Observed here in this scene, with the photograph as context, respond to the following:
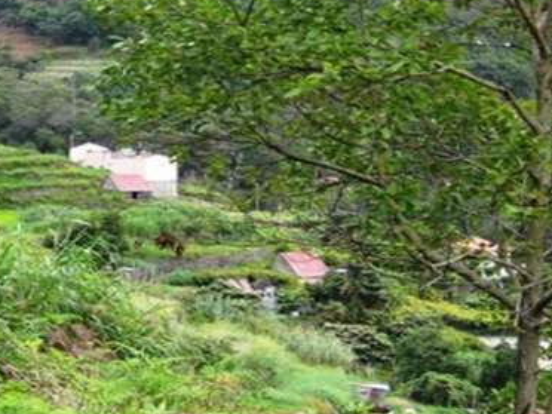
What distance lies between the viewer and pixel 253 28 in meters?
8.38

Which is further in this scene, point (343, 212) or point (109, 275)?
point (109, 275)

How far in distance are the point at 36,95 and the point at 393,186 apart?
63.6 meters

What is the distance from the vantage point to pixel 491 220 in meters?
8.53

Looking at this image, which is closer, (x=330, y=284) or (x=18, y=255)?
(x=18, y=255)

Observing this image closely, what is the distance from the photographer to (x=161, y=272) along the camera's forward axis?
3937cm

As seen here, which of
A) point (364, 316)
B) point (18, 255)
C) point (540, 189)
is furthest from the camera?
point (364, 316)

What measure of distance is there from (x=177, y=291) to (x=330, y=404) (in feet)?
45.3

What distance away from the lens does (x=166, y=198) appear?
5900cm

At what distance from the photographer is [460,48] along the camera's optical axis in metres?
8.95

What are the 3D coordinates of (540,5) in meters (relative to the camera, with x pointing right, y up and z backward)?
(1.77, 1.35, -8.91)

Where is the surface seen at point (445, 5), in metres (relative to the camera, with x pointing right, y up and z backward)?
(1.21, 1.44, -9.46)

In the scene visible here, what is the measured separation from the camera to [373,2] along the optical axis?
9.16m

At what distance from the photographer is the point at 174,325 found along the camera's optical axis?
12061 mm

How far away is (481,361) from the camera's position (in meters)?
23.5

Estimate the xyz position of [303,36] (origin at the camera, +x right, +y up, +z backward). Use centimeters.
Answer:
(17, 106, -823)

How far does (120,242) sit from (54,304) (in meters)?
21.8

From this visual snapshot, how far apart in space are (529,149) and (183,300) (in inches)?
418

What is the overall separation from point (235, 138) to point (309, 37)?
108 cm

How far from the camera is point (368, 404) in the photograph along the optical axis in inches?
500

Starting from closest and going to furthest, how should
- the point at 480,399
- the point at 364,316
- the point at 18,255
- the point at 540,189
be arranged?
the point at 540,189, the point at 18,255, the point at 480,399, the point at 364,316

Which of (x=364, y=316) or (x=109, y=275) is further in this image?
(x=364, y=316)

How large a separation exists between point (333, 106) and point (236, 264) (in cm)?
3672
